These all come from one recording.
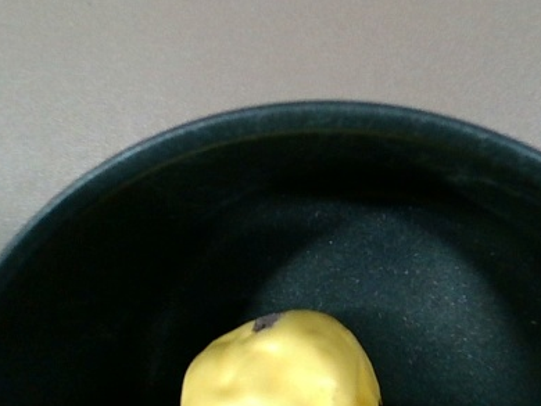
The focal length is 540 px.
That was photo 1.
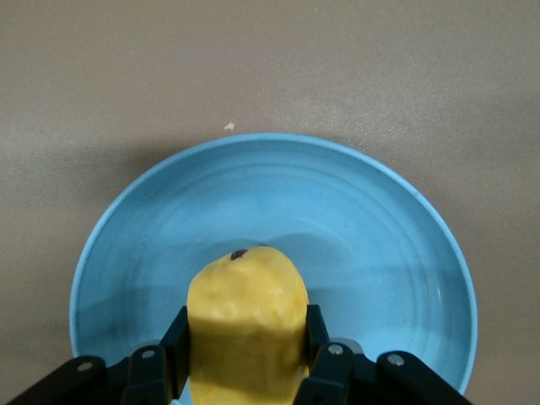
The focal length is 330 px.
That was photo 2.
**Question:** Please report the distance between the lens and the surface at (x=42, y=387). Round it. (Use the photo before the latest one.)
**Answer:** Approximately 6 in.

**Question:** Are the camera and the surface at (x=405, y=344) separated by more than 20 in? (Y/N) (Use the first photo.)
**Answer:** N.

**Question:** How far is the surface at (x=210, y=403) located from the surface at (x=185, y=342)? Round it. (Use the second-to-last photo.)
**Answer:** Approximately 2 in.

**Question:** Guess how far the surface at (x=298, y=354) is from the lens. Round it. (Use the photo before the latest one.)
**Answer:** Approximately 5 in.

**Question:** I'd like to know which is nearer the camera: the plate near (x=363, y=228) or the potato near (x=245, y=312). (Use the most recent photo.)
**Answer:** The potato.

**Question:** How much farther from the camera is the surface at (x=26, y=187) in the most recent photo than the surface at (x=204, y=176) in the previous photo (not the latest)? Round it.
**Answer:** 2 in.

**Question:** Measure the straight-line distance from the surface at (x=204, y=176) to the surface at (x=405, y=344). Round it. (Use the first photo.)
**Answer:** Approximately 3 in.

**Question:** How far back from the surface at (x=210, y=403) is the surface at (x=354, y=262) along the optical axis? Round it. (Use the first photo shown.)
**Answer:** Approximately 2 in.

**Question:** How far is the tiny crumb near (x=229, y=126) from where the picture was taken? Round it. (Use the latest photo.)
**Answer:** Approximately 6 in.

